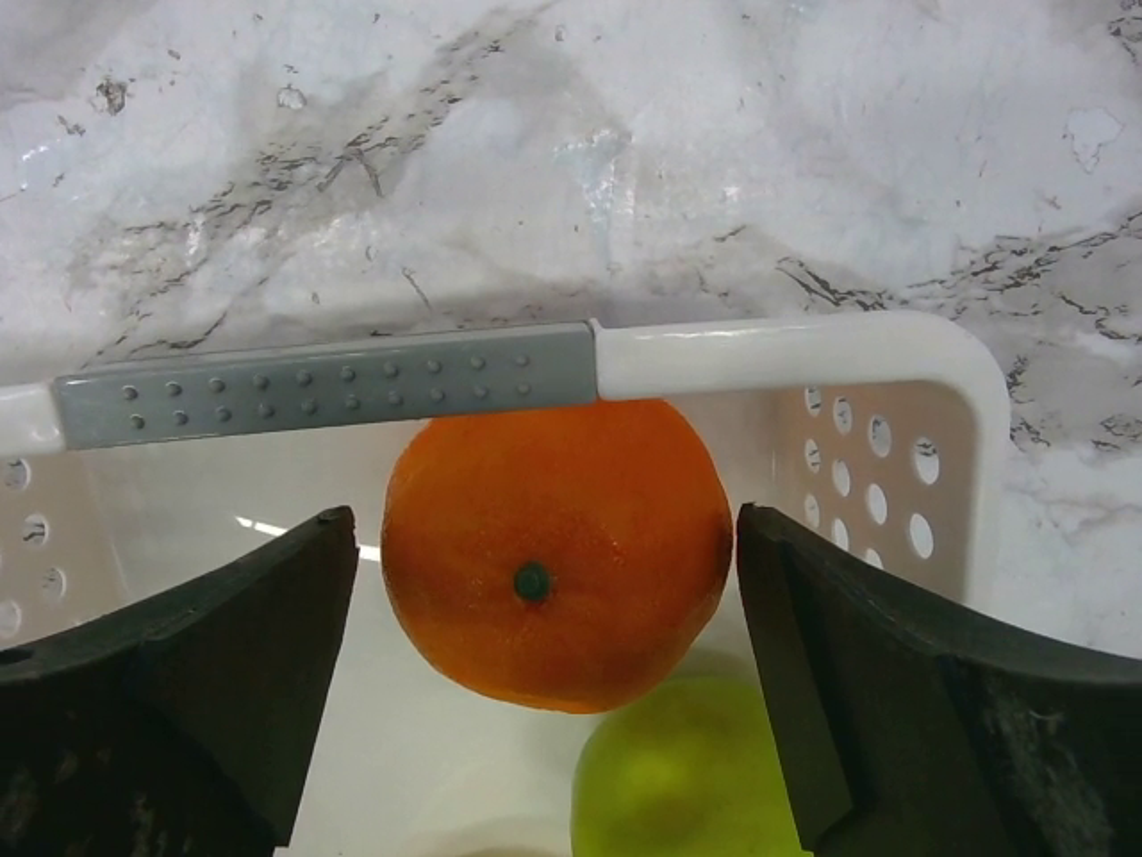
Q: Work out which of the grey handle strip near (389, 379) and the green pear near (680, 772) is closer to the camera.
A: Going with the grey handle strip.
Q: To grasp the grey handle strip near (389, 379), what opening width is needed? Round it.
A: Something like 1 cm.
